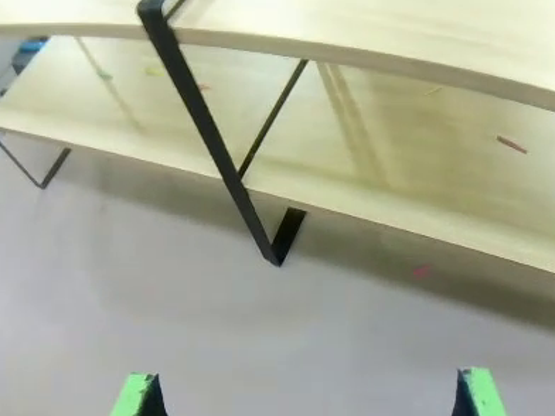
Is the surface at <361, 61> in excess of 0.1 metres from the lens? Yes.
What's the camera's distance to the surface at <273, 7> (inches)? 11.7 inches.
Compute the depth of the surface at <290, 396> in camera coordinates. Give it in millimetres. 507 millimetres.
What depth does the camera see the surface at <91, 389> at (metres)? 0.558 metres.
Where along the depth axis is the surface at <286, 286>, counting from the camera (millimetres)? 573 millimetres.
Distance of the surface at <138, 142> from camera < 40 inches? Yes.
